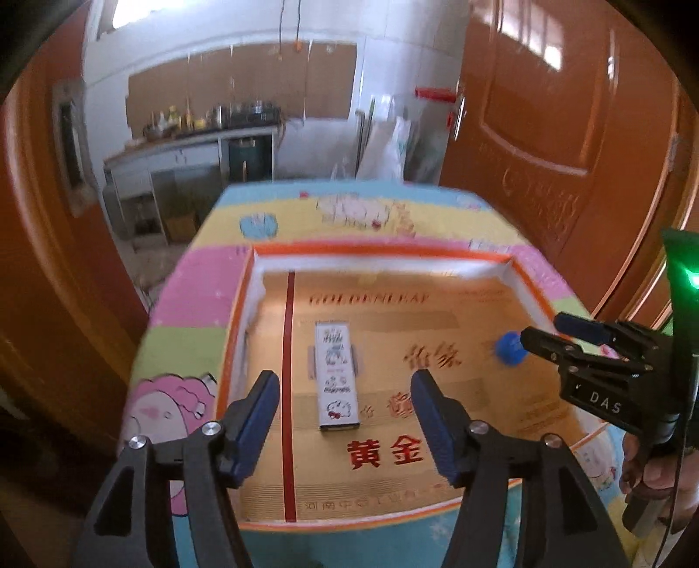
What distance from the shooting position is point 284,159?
5.791 ft

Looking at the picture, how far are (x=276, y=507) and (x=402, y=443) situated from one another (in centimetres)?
8.9

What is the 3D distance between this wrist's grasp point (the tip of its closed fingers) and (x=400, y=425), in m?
0.066

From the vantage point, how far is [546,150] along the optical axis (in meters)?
0.476

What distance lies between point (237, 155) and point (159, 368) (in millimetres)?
1641

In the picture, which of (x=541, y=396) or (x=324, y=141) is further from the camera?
(x=324, y=141)

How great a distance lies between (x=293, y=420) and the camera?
15.9cm

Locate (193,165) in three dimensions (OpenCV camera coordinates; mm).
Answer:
(-925, -841, 1263)

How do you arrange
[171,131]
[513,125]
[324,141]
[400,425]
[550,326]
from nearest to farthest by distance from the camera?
[400,425], [550,326], [513,125], [171,131], [324,141]

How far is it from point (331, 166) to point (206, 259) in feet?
6.258

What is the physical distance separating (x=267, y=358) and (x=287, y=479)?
0.291 feet

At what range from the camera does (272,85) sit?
1381mm

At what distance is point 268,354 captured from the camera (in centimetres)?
19.1

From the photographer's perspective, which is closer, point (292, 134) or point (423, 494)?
point (423, 494)

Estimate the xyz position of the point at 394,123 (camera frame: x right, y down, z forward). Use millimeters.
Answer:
(255, -970, 1180)

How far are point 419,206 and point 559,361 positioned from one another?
36.5cm

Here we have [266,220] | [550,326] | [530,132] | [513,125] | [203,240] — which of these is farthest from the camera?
[513,125]

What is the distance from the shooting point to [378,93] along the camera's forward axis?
1.565 m

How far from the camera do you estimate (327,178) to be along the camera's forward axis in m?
1.944

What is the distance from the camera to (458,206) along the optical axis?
0.465 meters

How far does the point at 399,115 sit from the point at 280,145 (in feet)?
3.156

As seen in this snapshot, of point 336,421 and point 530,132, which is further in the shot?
point 530,132

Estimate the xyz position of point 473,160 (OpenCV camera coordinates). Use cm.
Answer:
(45.8, -52.6, 79.0)

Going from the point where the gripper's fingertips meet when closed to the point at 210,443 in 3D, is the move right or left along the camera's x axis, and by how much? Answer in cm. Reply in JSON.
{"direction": "left", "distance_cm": 4.1}

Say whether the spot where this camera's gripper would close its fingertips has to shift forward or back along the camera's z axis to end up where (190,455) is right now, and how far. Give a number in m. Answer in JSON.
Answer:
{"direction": "back", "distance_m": 0.072}

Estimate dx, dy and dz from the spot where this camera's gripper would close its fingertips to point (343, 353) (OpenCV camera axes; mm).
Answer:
(-2, -2, 52)

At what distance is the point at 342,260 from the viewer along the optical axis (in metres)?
0.262
